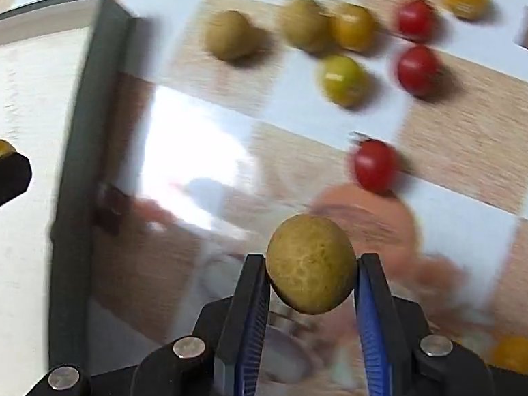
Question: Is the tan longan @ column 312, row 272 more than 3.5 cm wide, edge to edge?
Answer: nope

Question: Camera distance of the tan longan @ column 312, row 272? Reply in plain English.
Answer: About 10.6 cm from the camera.

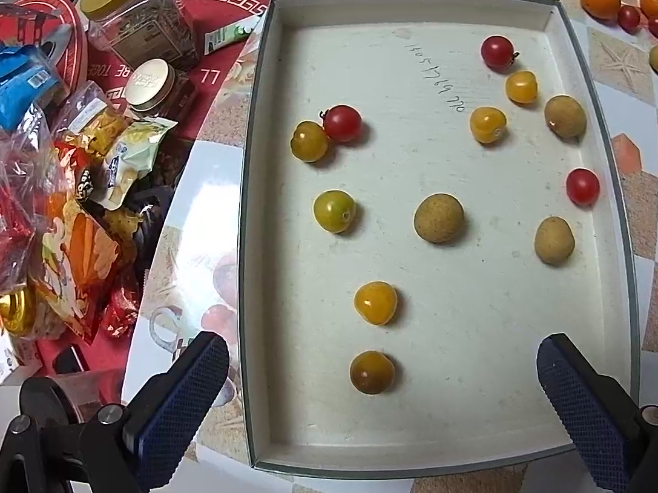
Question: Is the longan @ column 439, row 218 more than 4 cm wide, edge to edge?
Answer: nope

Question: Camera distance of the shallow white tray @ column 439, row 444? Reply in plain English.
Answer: About 18.3 cm from the camera.

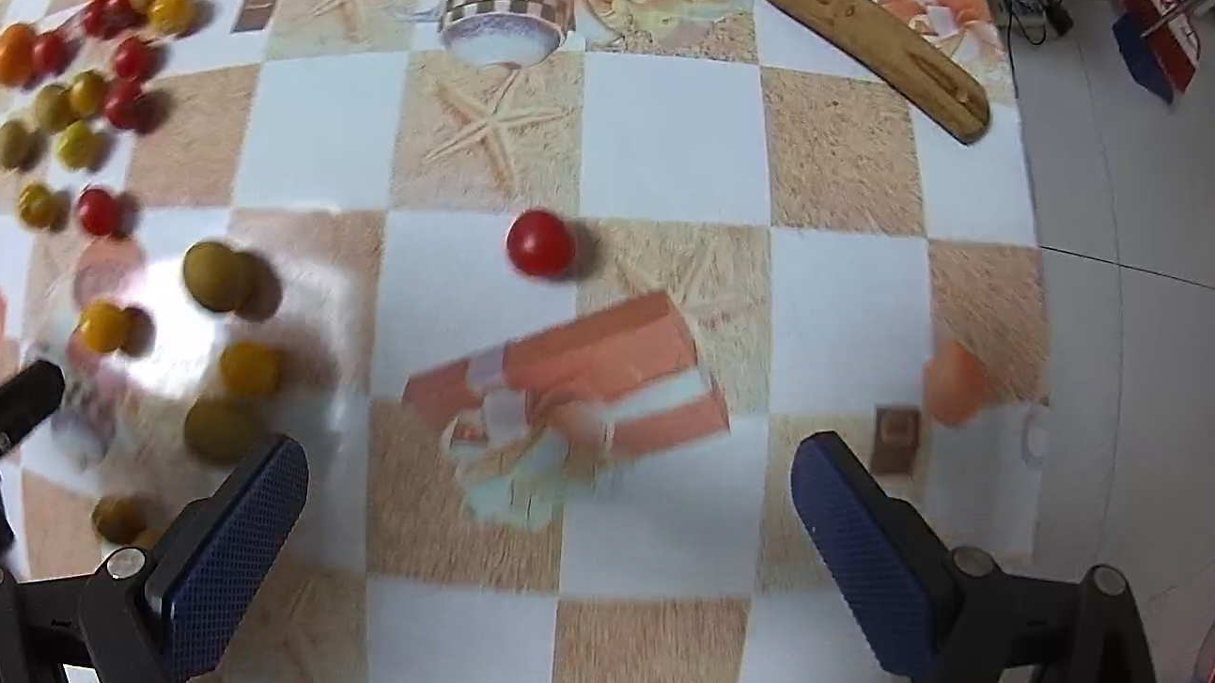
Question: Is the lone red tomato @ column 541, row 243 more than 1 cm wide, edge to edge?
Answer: yep

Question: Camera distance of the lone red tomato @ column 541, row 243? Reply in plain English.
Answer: About 17.4 cm from the camera.

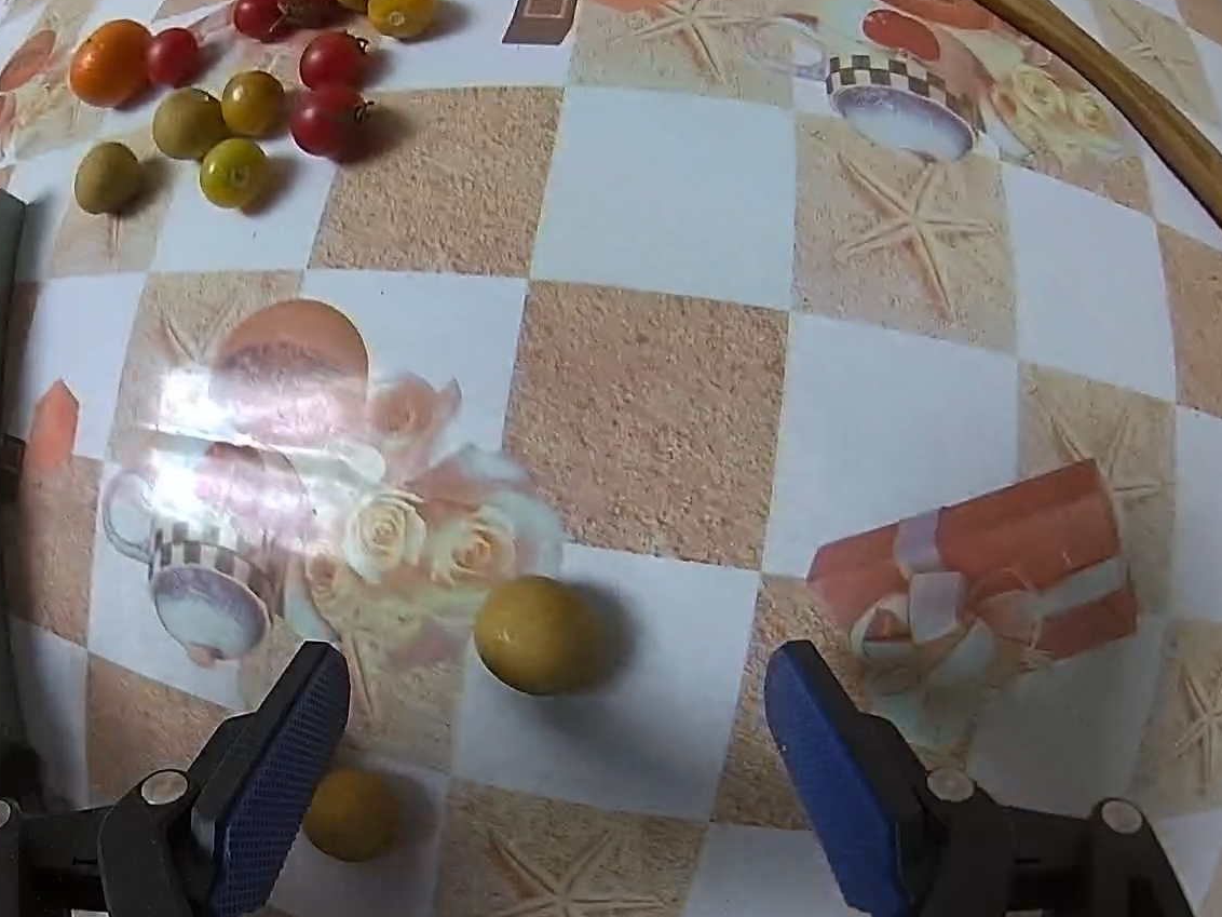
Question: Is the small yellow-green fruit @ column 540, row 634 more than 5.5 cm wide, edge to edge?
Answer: nope

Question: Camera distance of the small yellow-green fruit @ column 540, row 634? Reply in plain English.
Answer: About 13.7 cm from the camera.

